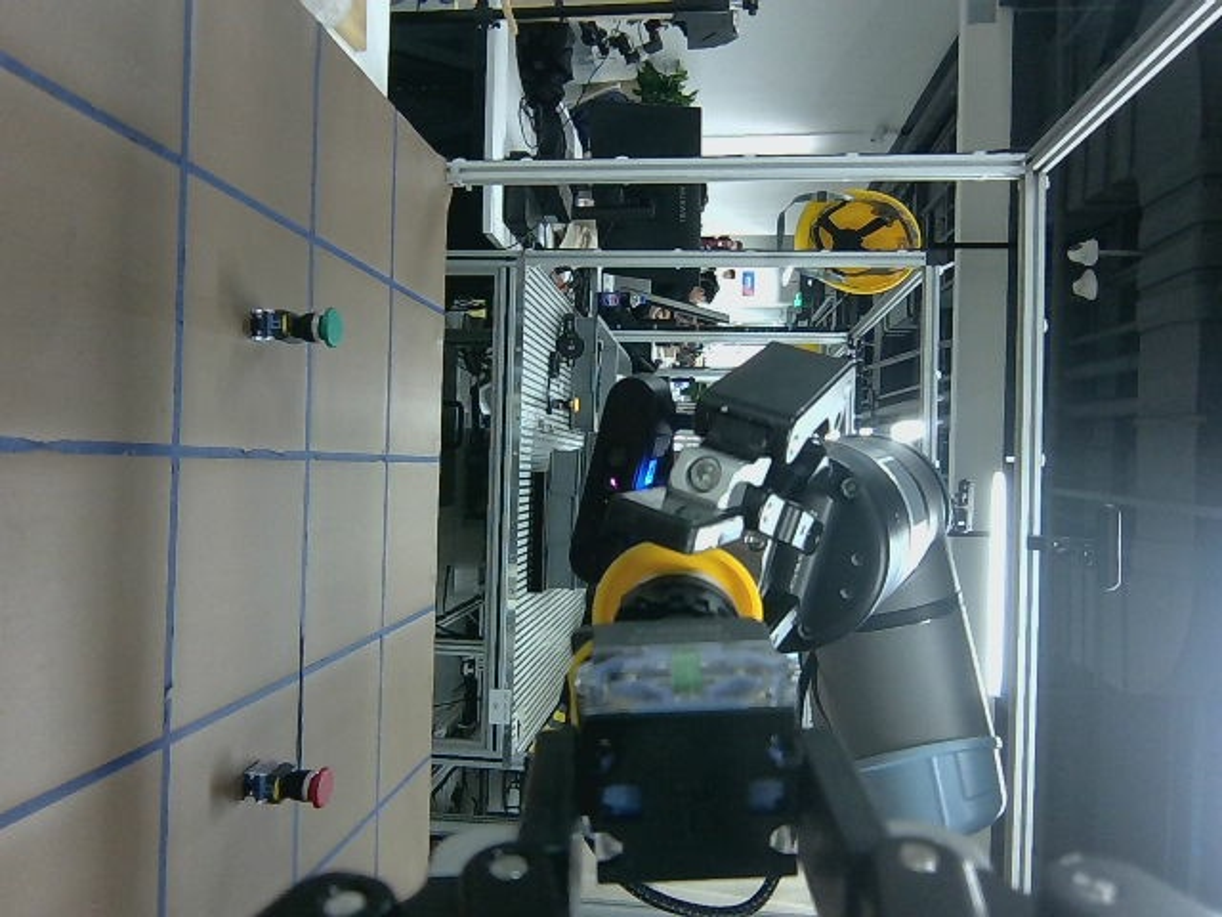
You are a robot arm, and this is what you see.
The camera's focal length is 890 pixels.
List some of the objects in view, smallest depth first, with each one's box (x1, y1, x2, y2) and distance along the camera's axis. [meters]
red push button: [307, 768, 334, 808], 0.857 m
green push button: [317, 308, 344, 348], 0.860 m

